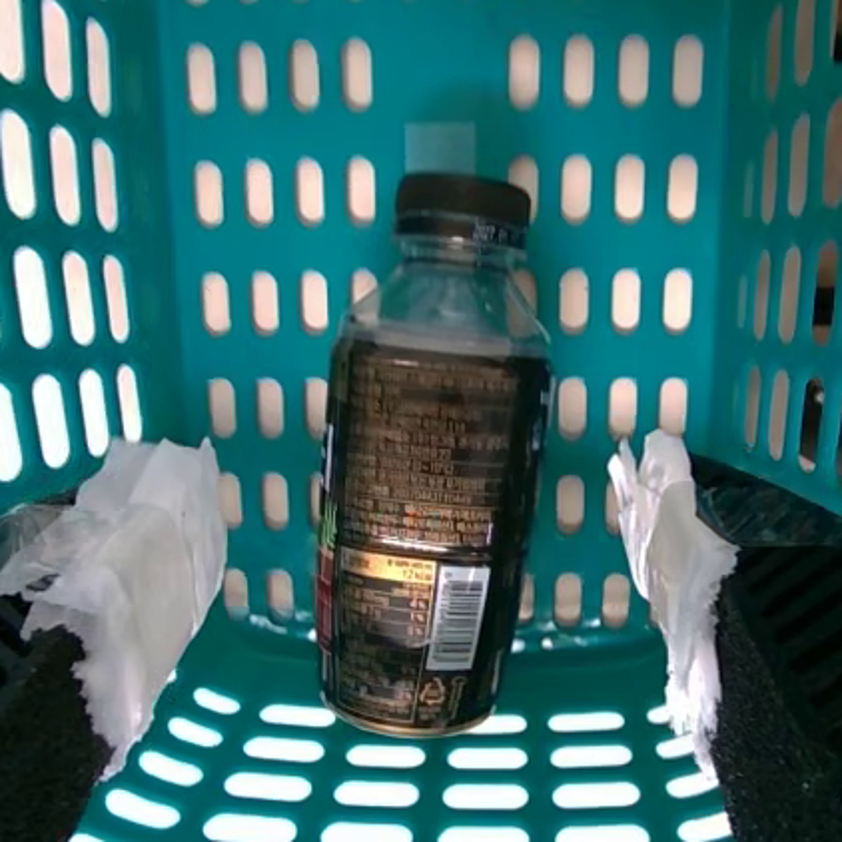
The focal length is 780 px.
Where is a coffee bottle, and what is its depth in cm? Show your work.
Location: (429, 501)
Edges: (407, 734), (459, 174)
Span in pixels = √((459 - 407)² + (734 - 174)²) = 562 px
True span ≈ 16.4 cm
Distance = focal length × true span / span in pixels = 780 × 16.4 / 562 = 22.8 cm
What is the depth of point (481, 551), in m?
0.222
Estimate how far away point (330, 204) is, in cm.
27.2
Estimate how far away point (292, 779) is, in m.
0.247
